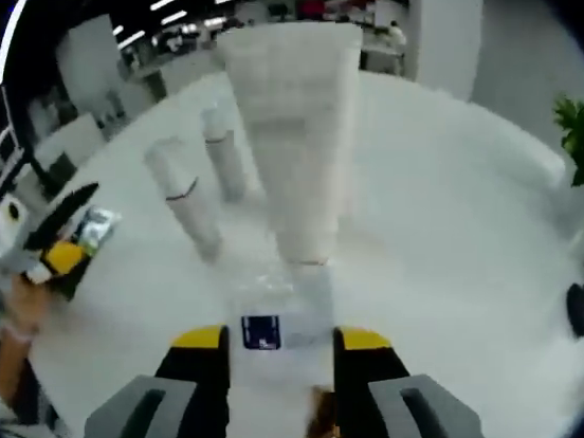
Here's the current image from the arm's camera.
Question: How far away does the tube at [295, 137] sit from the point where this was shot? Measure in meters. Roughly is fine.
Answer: The camera is 0.10 m from the tube at [295, 137].

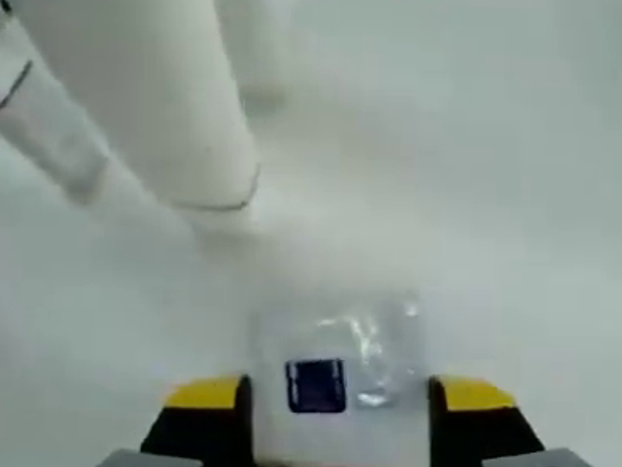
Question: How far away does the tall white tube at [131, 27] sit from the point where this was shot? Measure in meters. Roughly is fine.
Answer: The camera is 0.05 m from the tall white tube at [131, 27].

